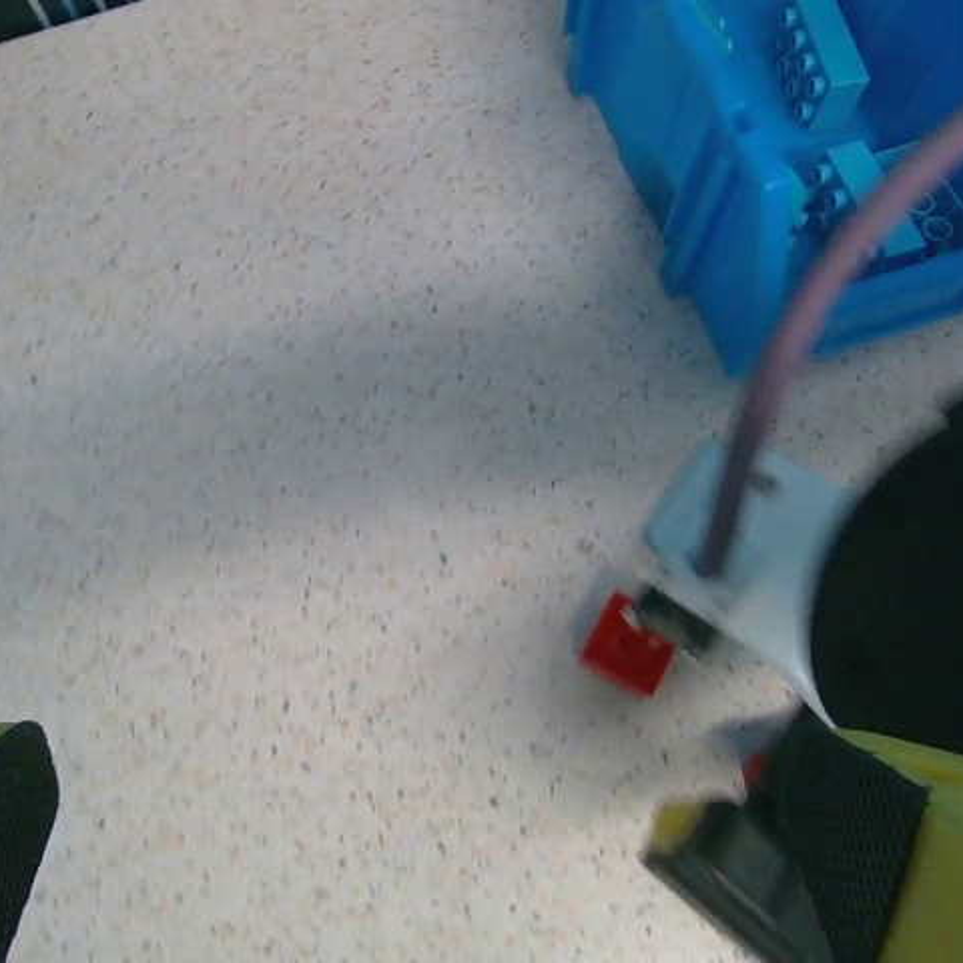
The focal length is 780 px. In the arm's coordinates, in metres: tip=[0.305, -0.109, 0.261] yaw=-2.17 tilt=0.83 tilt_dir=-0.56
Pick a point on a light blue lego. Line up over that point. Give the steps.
Light blue lego: pixel (823, 75)
Going straight down, the gripper lands at: (449, 773)
Offset right in the image ≈ 0.193 m
Offset up in the image ≈ 0.332 m
Image right, in the arm's axes = (cos(yaw), sin(yaw)) = (cos(-2.17), sin(-2.17)) = (-0.564, -0.826)
Image up, in the arm's axes = (-sin(yaw), cos(yaw)) = (0.826, -0.564)
Move = offset right × image right + offset up × image up = 0.193 × (-0.564, -0.826) + 0.332 × (0.826, -0.564) = (0.165, -0.347) m
New position = tip + move = (0.305, -0.109) + (0.165, -0.347) = (0.470, -0.456) m
Length of the move = √(0.165² + (-0.347)²) = 0.384 m
Lined up to begin with (within 0.02 m)? 0.384 ≥ 0.02, so no
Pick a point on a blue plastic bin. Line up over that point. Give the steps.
Blue plastic bin: pixel (721, 99)
Going straight down, the gripper lands at: (449, 773)
Offset right in the image ≈ 0.107 m
Offset up in the image ≈ 0.239 m
Image right, in the arm's axes = (cos(yaw), sin(yaw)) = (cos(-2.17), sin(-2.17)) = (-0.564, -0.826)
Image up, in the arm's axes = (-sin(yaw), cos(yaw)) = (0.826, -0.564)
Move = offset right × image right + offset up × image up = 0.107 × (-0.564, -0.826) + 0.239 × (0.826, -0.564) = (0.137, -0.223) m
New position = tip + move = (0.305, -0.109) + (0.137, -0.223) = (0.442, -0.332) m
Length of the move = √(0.137² + (-0.223)²) = 0.262 m
Lined up to begin with (within 0.02 m)? 0.262 ≥ 0.02, so no
